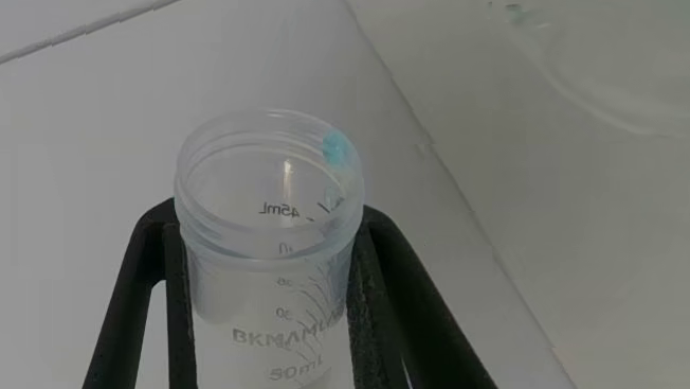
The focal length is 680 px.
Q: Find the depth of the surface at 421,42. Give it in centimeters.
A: 39.4 cm
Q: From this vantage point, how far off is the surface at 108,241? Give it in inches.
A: 13.5 in
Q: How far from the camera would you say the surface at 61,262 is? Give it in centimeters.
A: 33.1 cm
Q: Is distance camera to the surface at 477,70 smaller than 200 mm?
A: No
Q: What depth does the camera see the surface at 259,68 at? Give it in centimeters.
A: 40.2 cm
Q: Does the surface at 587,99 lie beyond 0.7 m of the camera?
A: No
